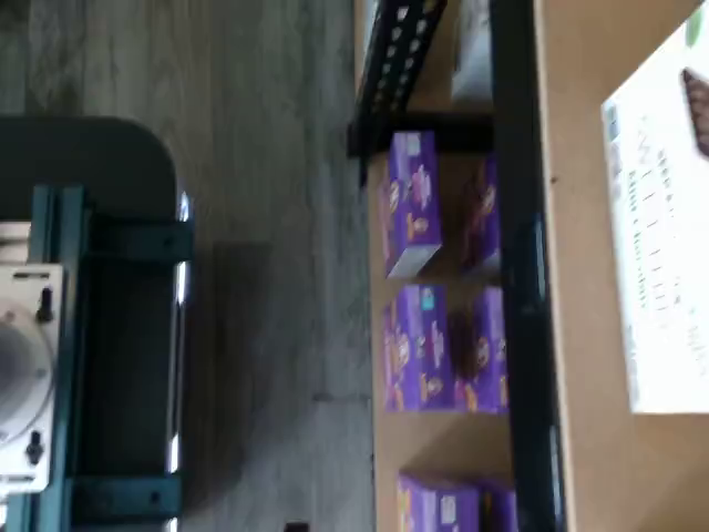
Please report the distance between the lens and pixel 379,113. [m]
0.897
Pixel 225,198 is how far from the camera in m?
1.036
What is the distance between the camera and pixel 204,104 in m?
1.064
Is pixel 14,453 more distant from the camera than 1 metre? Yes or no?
No.
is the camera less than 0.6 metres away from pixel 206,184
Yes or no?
No.
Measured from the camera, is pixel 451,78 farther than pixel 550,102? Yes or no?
Yes.
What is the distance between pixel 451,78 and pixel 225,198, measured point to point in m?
0.388
